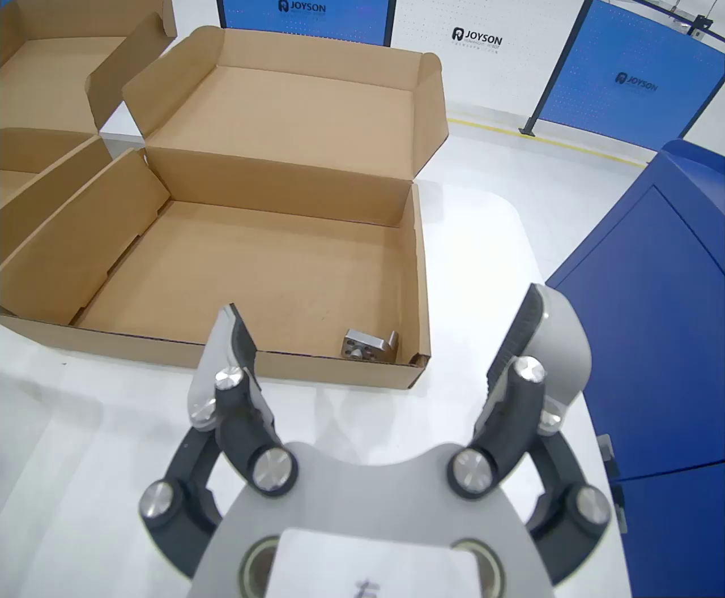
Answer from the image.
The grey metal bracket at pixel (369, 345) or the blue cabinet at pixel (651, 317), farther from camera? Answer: the blue cabinet
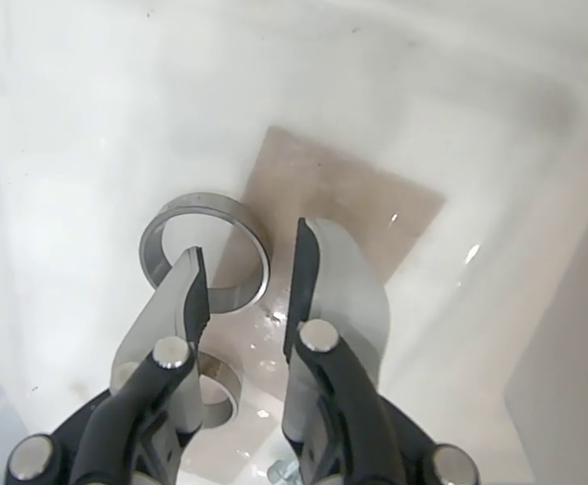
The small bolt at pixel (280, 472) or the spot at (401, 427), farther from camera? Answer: the small bolt at pixel (280, 472)
